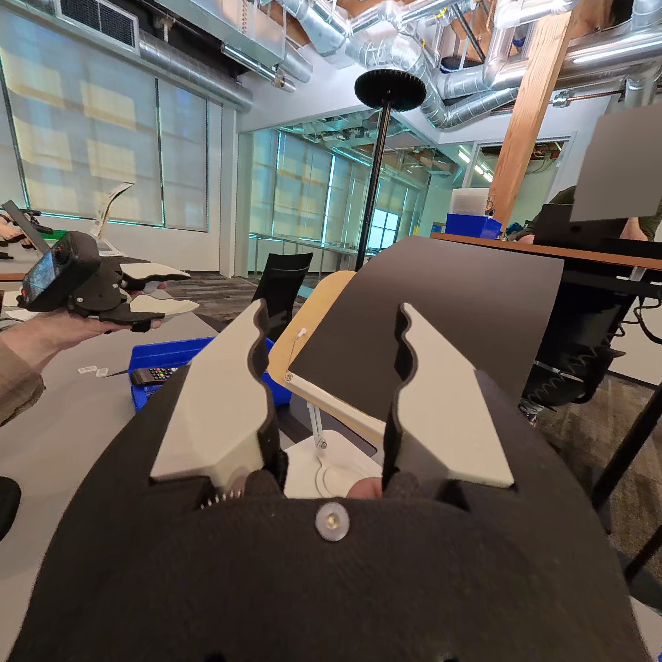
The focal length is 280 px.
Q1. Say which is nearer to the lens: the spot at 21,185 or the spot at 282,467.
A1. spot at 282,467

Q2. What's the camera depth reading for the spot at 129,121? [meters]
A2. 3.866

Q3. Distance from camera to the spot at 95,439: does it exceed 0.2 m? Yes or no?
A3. yes

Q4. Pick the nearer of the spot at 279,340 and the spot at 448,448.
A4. spot at 448,448

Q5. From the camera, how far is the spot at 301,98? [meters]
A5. 3.518

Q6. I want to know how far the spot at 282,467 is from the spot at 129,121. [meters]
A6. 5.380

